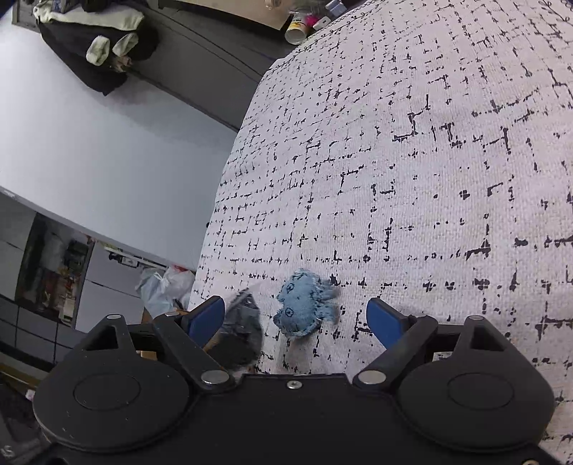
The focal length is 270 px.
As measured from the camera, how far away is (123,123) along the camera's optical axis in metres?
1.131

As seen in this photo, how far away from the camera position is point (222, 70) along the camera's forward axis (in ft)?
3.764

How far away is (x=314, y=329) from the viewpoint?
23.0cm

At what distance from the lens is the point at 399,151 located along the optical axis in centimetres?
20.9

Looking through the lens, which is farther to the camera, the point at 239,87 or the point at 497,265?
the point at 239,87

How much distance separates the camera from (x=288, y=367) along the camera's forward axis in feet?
0.776

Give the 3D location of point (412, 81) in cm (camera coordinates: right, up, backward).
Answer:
(11.9, 15.7, -22.0)

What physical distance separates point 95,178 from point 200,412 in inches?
56.28

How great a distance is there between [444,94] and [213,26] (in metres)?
0.725

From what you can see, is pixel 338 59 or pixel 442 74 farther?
pixel 338 59

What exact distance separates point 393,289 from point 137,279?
2.528m

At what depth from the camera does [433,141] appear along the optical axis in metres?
0.184

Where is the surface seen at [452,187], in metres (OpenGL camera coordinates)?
(0.110, 0.034, -0.162)

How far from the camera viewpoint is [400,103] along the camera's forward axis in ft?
0.731

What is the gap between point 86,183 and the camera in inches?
39.65

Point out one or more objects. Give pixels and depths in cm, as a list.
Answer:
- small blue plush toy (304, 308): 22.8 cm

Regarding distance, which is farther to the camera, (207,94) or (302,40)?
(207,94)

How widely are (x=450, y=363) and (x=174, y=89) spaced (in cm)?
171.4
